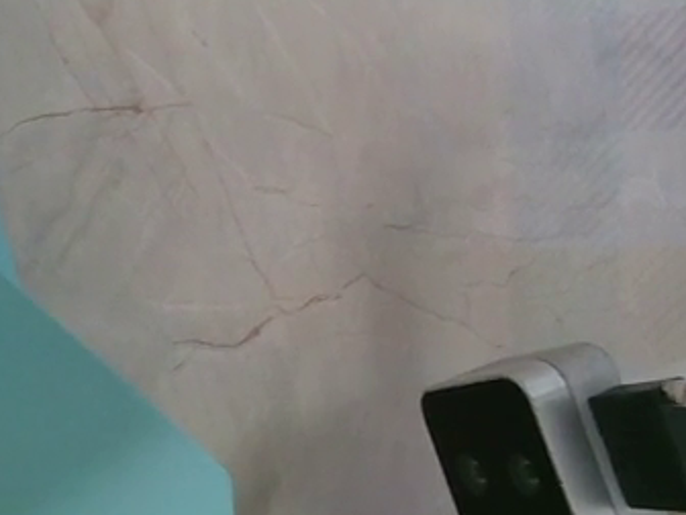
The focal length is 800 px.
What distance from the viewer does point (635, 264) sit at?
0.415m

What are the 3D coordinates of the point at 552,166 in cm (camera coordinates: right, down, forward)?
(7.9, -3.4, 32.0)

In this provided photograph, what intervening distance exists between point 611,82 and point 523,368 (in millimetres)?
258

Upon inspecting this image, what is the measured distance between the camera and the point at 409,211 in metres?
0.227

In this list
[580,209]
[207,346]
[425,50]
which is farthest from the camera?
[580,209]

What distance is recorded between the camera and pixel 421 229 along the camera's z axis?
0.764 feet

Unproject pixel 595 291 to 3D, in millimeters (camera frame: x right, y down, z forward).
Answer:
(109, 15, 364)

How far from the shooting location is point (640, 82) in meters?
0.421

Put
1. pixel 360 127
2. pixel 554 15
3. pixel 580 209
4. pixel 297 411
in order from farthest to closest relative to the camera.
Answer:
pixel 580 209 > pixel 554 15 > pixel 360 127 > pixel 297 411

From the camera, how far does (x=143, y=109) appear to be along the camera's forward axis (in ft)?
0.477

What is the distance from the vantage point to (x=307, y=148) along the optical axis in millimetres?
187

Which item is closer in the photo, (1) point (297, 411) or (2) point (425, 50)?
(1) point (297, 411)

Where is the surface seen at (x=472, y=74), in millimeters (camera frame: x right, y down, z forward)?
(40, -57, 262)

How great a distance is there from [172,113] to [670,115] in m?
0.388

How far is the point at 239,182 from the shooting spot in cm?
16.7

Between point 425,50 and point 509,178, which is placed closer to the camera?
point 425,50

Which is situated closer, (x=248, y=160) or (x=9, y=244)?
(x=9, y=244)

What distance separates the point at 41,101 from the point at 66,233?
2.2cm

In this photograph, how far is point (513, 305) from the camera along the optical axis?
28.9 centimetres

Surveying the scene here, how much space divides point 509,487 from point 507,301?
12.4 centimetres

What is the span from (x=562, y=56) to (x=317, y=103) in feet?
0.565

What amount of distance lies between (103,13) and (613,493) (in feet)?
0.422

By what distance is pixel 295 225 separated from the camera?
0.601 ft
